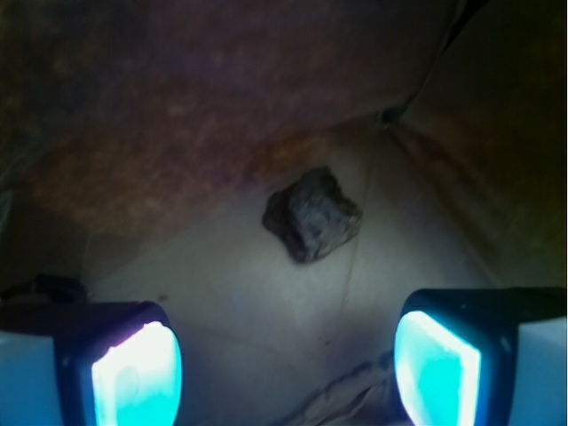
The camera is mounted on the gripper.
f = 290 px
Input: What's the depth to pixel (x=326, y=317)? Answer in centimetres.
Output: 12.8
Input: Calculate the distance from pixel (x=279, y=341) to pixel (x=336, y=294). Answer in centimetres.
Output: 3.3
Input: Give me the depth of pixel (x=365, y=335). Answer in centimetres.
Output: 12.5
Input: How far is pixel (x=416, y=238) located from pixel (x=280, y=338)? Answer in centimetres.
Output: 7.8
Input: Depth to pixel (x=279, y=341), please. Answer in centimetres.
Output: 12.5
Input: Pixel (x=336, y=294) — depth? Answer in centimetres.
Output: 13.1
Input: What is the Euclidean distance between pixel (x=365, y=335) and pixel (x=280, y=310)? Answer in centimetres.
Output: 3.8
